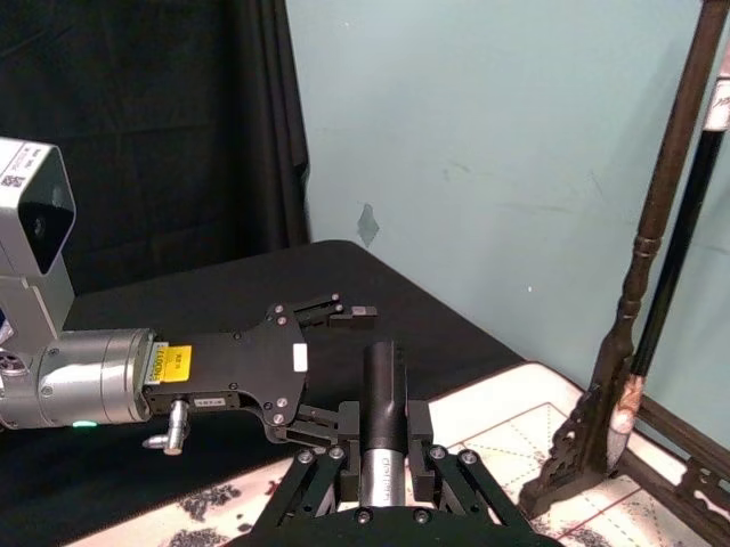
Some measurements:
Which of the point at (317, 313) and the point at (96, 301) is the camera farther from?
The point at (96, 301) is further away.
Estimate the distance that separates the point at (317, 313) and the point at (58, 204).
Looks like 16.8 centimeters.
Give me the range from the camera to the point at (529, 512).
Somewhere near 31.6 centimeters.
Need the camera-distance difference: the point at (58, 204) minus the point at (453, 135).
Looks like -33.0 centimeters.
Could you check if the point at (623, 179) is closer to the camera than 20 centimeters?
no
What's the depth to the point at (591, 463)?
Somewhere near 31.6 centimeters.
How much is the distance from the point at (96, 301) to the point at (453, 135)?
About 54.1 centimeters, straight-line.
